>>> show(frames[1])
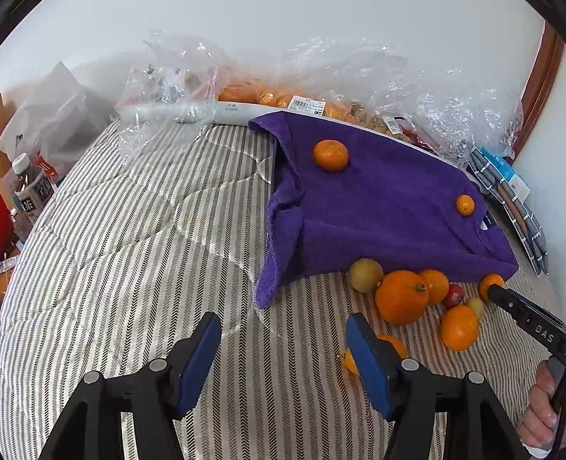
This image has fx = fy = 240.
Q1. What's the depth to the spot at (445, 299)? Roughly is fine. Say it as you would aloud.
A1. One hundred eighty-one millimetres.

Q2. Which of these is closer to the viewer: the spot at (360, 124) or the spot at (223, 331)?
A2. The spot at (223, 331).

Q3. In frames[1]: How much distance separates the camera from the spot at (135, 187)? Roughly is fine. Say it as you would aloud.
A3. Two hundred fourteen millimetres.

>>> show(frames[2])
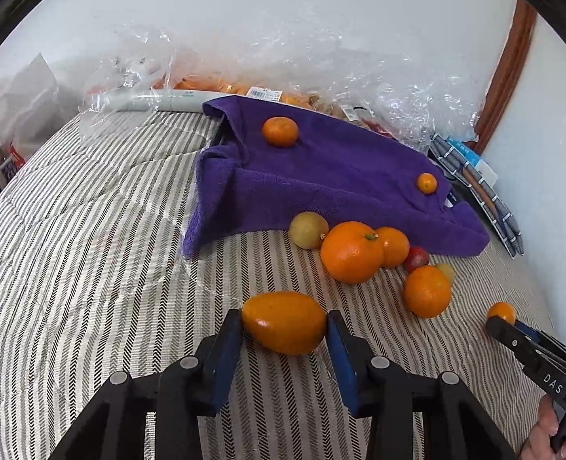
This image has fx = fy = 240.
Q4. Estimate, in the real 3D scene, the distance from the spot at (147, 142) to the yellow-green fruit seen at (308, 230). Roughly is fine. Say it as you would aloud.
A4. Two hundred eight millimetres.

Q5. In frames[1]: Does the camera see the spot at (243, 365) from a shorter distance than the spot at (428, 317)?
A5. Yep.

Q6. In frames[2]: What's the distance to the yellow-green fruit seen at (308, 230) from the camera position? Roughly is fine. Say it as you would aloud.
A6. One hundred sixty-one millimetres.

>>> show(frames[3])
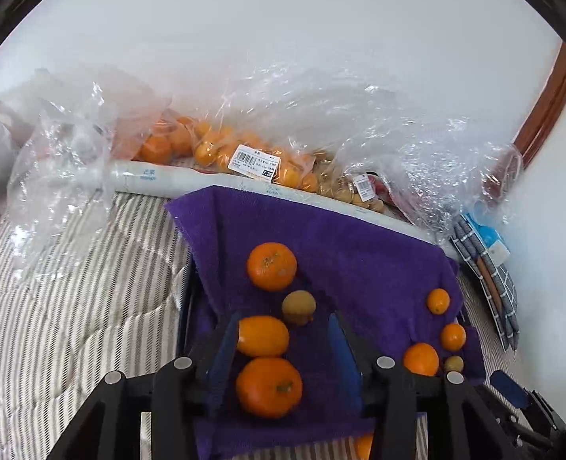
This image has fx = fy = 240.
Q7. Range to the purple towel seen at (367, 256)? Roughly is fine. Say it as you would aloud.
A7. Two hundred seventy-one millimetres.

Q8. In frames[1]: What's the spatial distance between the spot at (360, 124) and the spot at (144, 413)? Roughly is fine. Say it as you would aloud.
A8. Four hundred thirty-six millimetres.

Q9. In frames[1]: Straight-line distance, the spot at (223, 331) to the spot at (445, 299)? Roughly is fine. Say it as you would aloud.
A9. One hundred ninety-three millimetres.

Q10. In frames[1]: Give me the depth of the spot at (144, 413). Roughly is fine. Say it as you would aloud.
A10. Forty-four millimetres.

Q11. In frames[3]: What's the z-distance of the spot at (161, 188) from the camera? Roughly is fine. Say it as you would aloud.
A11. Two hundred twenty-two millimetres.

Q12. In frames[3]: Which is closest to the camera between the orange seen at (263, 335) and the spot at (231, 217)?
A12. The orange seen at (263, 335).

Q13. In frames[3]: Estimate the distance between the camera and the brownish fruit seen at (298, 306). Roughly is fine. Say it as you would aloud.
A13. One hundred eighty millimetres.

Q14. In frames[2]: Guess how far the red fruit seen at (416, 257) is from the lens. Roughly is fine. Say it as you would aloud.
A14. One hundred seventy-eight millimetres.

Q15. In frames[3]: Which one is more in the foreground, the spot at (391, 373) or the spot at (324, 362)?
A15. The spot at (391, 373).

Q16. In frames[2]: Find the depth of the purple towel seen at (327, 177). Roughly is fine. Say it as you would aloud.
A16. Two hundred forty-five millimetres.

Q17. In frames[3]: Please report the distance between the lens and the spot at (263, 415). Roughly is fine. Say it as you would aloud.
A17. One hundred fourteen millimetres.

